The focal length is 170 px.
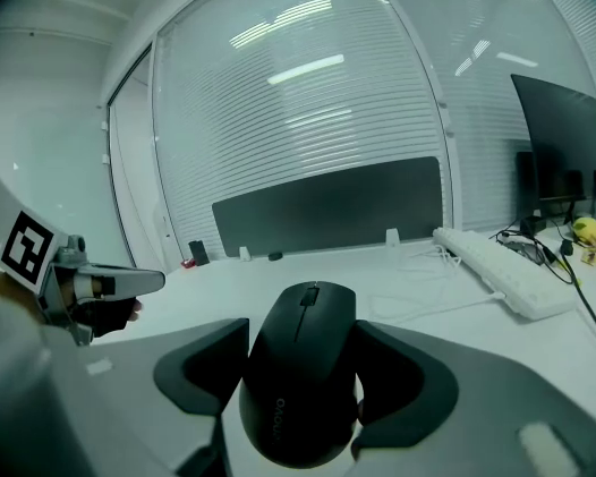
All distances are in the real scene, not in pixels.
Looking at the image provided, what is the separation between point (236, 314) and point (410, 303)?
32.7 cm

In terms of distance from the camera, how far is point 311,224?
54.0 cm

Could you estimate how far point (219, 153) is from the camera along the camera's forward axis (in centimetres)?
60.3

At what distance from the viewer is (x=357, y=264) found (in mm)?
423

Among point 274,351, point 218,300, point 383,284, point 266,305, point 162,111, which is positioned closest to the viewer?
point 274,351

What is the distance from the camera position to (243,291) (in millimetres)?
420

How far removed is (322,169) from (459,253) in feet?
1.405

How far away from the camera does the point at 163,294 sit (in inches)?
19.36

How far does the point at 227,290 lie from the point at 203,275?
217mm

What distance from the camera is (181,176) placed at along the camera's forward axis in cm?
69.9

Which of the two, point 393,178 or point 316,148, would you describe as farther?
point 316,148

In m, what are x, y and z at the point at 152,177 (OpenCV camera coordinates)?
(-1.789, -0.741, 1.672)

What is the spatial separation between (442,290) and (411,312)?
0.269ft

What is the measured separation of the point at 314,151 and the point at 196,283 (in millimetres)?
584

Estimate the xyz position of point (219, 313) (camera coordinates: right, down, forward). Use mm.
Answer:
(-173, 164, 341)

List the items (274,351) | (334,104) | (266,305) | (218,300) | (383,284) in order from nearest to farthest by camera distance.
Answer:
(274,351)
(383,284)
(266,305)
(218,300)
(334,104)

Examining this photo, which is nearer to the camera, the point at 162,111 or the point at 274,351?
the point at 274,351

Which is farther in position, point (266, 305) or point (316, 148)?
point (316, 148)

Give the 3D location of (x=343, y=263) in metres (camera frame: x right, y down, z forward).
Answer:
(0.125, 0.068, 0.453)

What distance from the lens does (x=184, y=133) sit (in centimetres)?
63.2

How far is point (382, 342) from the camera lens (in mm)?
71

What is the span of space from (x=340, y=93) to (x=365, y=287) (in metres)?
0.547

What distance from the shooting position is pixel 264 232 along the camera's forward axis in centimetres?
60.5
